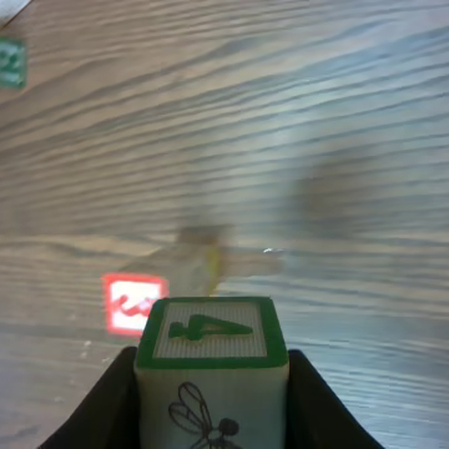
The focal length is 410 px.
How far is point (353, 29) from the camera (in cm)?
22.5
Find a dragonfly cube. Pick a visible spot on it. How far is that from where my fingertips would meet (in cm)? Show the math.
Where the fingertips would meet: at (225, 371), depth ~ 9.5 cm
Dragonfly cube: at (211, 362), depth ~ 7.6 cm
Ahead = object depth - fingertip depth = 7.6 - 9.5 = -1.9 cm
Right of the fingertips ~ -0.3 cm
Down from the fingertips ~ -0.9 cm
Total distance = sqrt(ahead**2 + right**2 + down**2) = sqrt((-1.9)**2 + (-0.3)**2 + (-0.9)**2) = 2.1 cm
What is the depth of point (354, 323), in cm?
25.3
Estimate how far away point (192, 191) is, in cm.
26.6
